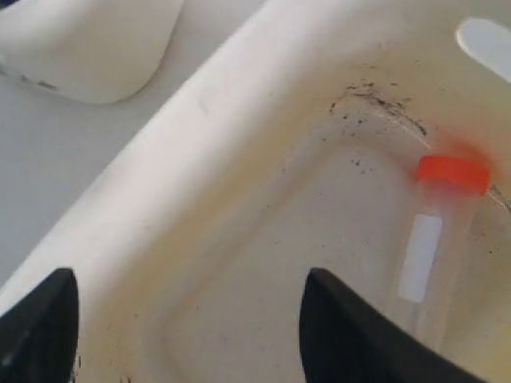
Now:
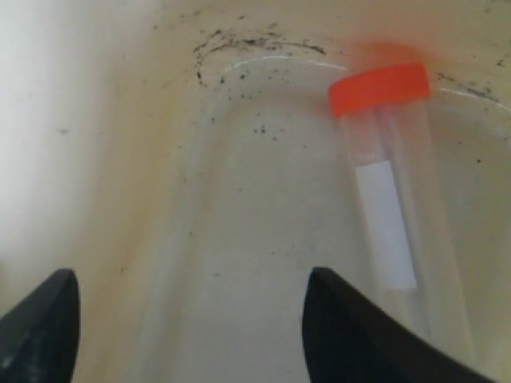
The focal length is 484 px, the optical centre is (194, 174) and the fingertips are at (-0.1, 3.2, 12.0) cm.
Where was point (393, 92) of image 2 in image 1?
[465, 177]
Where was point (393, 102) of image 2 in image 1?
[460, 185]
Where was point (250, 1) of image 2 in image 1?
[410, 78]
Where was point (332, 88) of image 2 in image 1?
[425, 157]
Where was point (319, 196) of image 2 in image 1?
[376, 222]
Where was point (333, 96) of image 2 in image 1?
[422, 163]
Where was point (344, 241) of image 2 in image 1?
[379, 258]
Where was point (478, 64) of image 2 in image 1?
out of view
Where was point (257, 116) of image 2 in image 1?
[357, 152]
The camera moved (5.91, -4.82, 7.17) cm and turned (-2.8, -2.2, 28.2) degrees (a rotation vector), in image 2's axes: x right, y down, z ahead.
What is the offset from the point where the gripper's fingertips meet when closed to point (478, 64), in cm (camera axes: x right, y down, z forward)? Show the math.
Same point in image 1: out of view, so can't triangulate
Depth by eye ~ 17.4 cm
Right of the camera = (x - centre x) * depth / focal length = (478 - 194) * 17.4 / 484 = 10.2 cm
Down from the camera = (y - centre y) * depth / focal length = (64 - 174) * 17.4 / 484 = -4.0 cm
Offset = (right, down, depth) - fingertips = (10.2, -4.0, 17.4) - (-0.1, 3.2, 12.0) = (10.3, -7.2, 5.4) cm
Between the fingers? no
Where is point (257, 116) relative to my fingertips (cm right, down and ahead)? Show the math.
Same point in image 1: (357, 152)
Lens distortion: small
Corrected for the turn = (357, 152) rotated by (2.8, 2.2, -28.2) degrees = (342, 48)
Parallax in x = 342 - 257 = 85 px
Pixels from centre = 342 - 194 = 148 px
Depth = (focal length * move right - pixels from centre * move ahead) / parallax = (484 * 5.91 - 148 * 7.17) / 85 = (2860.44 - 1061.16) / 85 = 1799.28 / 85 = 21.2 cm
Right of the camera = (x - centre x) * depth / focal length = (257 - 194) * 21.2 / 484 = 2.8 cm
Down from the camera = (y - centre y) * depth / focal length = (116 - 174) * 21.2 / 484 = -2.5 cm
Offset = (right, down, depth) - fingertips = (2.8, -2.5, 21.2) - (-0.1, 3.2, 12.0) = (2.9, -5.7, 9.2) cm
Between the fingers? no
